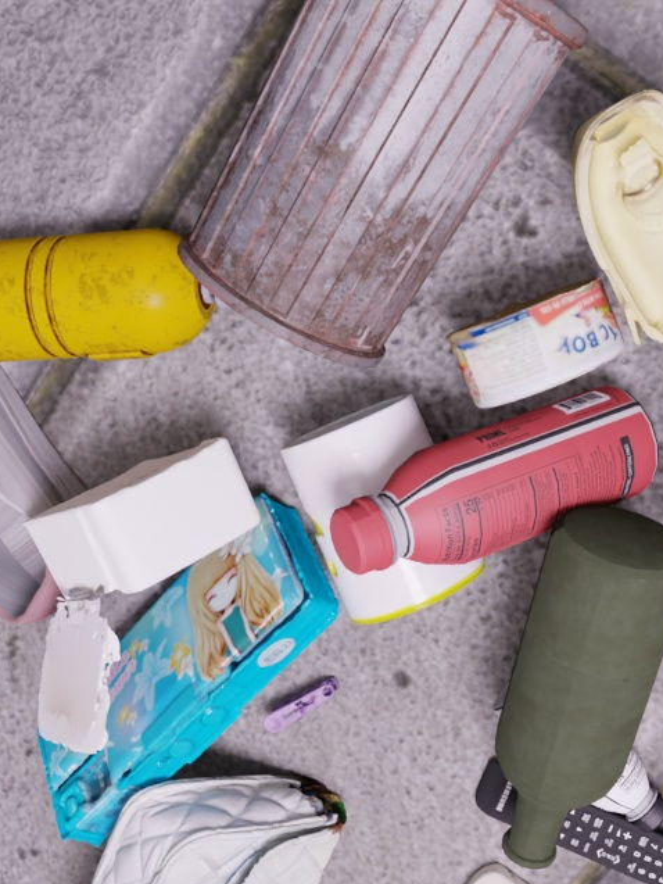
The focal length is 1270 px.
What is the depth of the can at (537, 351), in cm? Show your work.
Endpoints: (462, 375), (619, 316)
Actual span ≈ 8.7 cm
Apparent span = sqrt((619 - 462)^2 + (375 - 316)^2) = 168 px
Distance from the camera = focal length * actual span / apparent span = 1270 * 8.7 / 168 = 65.8 cm
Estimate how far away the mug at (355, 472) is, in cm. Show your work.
Endpoints: (342, 418), (423, 609)
Actual span ≈ 11.5 cm
Apparent span = sqrt((423 - 342)^2 + (609 - 418)^2) = 207 px
Distance from the camera = focal length * actual span / apparent span = 1270 * 11.5 / 207 = 70.6 cm
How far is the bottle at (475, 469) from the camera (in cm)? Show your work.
Endpoints: (334, 544), (654, 432)
Actual span ≈ 17.4 cm
Apparent span = sqrt((654 - 334)^2 + (544 - 432)^2) = 339 px
Distance from the camera = focal length * actual span / apparent span = 1270 * 17.4 / 339 = 65.2 cm
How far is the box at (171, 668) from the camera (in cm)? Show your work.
Endpoints: (313, 539), (51, 806)
Actual span ≈ 22.2 cm
Apparent span = sqrt((313 - 51)^2 + (806 - 539)^2) = 374 px
Distance from the camera = focal length * actual span / apparent span = 1270 * 22.2 / 374 = 75.4 cm
